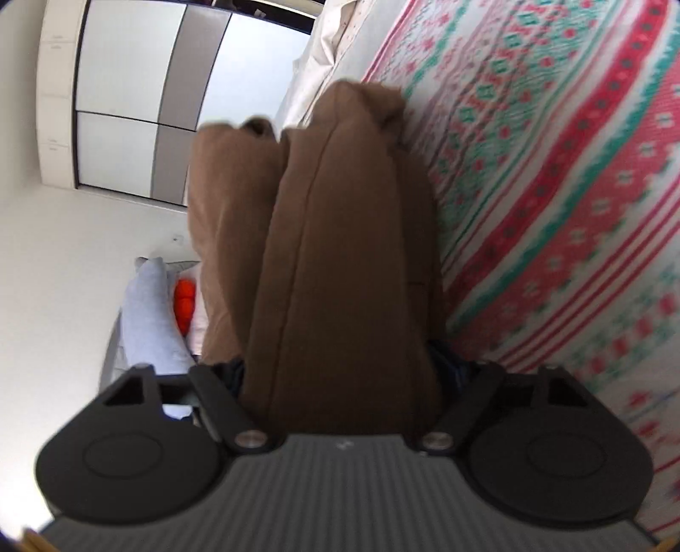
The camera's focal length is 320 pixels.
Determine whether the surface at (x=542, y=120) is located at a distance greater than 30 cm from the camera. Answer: nope
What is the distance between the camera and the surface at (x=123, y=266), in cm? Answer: about 186.1 cm
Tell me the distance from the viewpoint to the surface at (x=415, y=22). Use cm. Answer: about 23.1 cm
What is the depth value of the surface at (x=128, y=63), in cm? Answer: about 130.5 cm
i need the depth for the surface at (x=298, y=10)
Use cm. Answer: about 132.7 cm
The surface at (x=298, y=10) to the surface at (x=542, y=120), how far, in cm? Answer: about 194.2 cm
